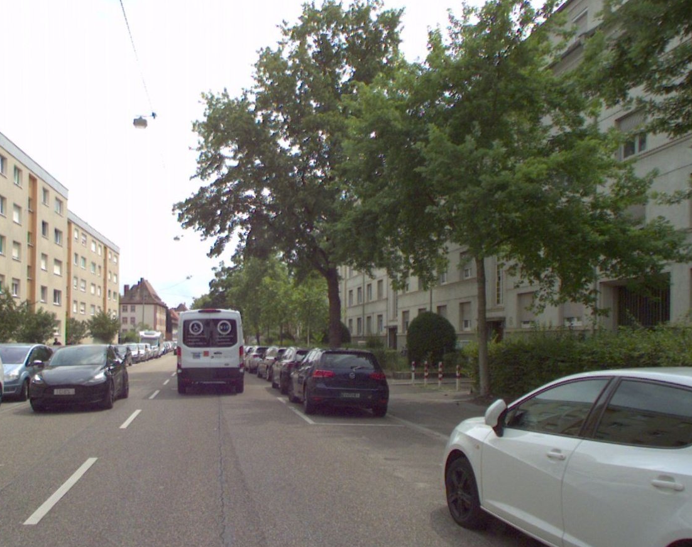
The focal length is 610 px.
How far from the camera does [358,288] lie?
63.8 meters

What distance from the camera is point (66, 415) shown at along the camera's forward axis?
12111 mm

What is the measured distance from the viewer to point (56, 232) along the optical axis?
52524mm

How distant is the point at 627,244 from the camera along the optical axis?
16764 mm

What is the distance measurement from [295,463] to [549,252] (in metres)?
11.0

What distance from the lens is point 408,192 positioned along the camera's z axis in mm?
17216

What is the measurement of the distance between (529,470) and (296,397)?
1156 cm

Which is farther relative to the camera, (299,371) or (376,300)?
(376,300)

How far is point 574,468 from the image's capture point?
4095 millimetres

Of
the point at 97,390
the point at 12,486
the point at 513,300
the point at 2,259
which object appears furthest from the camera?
the point at 2,259

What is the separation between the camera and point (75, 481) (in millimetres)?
6164

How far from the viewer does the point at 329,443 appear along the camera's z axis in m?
9.44

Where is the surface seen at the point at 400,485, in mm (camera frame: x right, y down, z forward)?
(546, 2319, 6905)

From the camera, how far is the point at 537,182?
15372 millimetres

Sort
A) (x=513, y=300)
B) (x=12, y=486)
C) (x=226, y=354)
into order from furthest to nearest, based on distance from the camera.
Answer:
(x=513, y=300) > (x=226, y=354) > (x=12, y=486)

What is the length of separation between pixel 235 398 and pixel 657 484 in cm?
1361

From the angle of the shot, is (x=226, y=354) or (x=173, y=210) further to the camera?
(x=173, y=210)

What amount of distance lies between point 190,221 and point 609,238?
20.0 m

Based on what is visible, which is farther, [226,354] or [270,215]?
[270,215]

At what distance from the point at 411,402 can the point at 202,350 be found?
5877 millimetres

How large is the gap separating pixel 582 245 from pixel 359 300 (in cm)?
4728

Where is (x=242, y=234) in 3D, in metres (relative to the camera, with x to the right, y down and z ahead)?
(-5.69, -2.05, 32.23)

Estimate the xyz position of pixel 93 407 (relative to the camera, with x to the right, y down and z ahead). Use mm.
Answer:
(-6149, 3183, 13689)
